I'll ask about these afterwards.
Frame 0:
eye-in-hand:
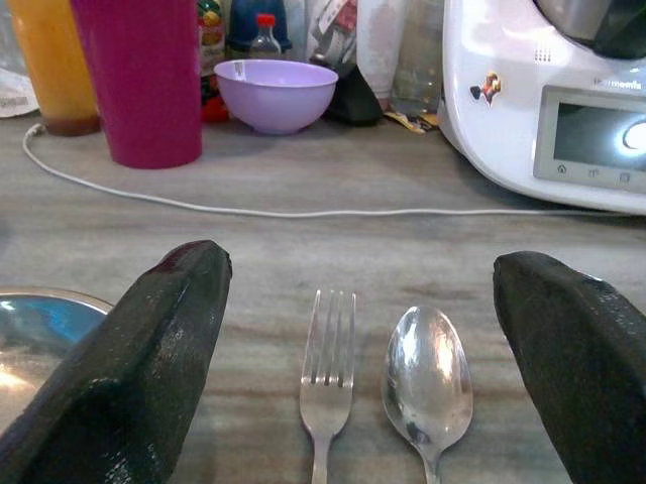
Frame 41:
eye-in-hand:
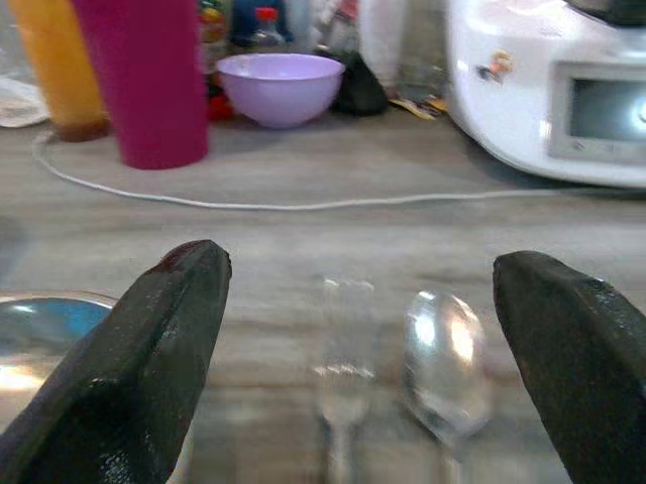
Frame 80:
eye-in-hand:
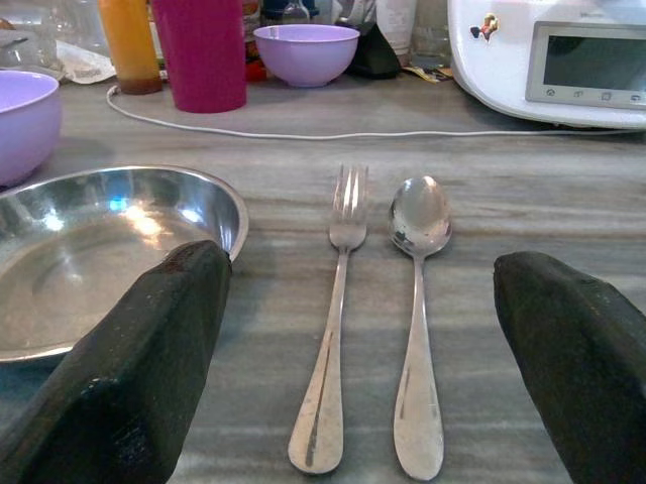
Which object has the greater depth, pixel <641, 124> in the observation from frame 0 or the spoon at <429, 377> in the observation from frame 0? pixel <641, 124> in the observation from frame 0
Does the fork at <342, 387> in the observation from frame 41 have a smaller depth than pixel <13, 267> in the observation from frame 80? yes
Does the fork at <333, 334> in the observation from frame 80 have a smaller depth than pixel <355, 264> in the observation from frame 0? yes
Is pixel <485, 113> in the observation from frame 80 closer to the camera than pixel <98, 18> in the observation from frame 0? no
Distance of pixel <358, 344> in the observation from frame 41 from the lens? 20.1 cm
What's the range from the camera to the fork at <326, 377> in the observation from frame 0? 18.4 cm
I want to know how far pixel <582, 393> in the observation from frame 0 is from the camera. 6.8 cm
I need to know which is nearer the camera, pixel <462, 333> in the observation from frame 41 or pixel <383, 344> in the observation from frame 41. pixel <462, 333> in the observation from frame 41
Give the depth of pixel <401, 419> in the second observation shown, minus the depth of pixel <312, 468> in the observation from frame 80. 3.0 cm
